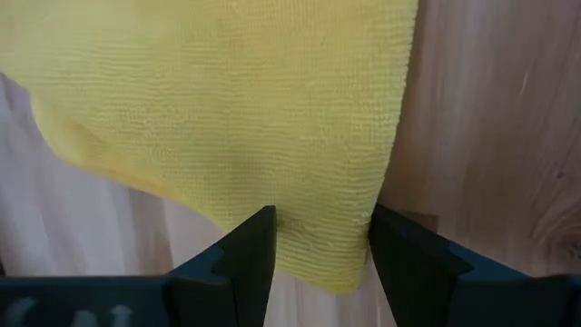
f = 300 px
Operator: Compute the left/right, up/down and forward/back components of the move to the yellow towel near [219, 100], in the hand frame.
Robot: 3.9 cm to the left, 4.0 cm up, 2.1 cm forward
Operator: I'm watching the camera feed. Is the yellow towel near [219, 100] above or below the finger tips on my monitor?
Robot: above
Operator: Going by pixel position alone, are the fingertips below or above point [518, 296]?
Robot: above
